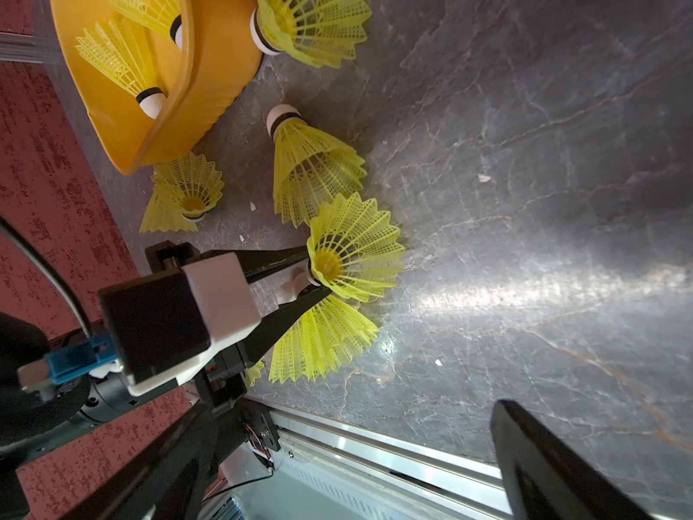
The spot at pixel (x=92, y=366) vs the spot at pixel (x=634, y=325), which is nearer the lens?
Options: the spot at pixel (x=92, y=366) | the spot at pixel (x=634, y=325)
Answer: the spot at pixel (x=92, y=366)
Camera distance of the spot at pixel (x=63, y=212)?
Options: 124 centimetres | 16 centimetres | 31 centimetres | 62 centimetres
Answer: 62 centimetres
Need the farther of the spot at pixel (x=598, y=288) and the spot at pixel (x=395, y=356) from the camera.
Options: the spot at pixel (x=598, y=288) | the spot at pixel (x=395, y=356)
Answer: the spot at pixel (x=395, y=356)
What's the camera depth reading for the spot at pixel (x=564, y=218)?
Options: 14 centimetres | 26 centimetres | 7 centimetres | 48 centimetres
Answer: 14 centimetres
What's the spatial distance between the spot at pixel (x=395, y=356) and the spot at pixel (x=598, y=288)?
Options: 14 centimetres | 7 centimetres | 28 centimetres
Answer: 14 centimetres
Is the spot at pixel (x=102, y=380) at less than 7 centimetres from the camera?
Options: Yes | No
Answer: No
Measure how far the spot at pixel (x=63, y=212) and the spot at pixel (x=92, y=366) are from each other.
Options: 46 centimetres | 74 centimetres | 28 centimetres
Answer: 74 centimetres
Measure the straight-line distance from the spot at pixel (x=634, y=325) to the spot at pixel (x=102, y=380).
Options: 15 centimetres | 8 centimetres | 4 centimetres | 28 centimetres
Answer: 28 centimetres
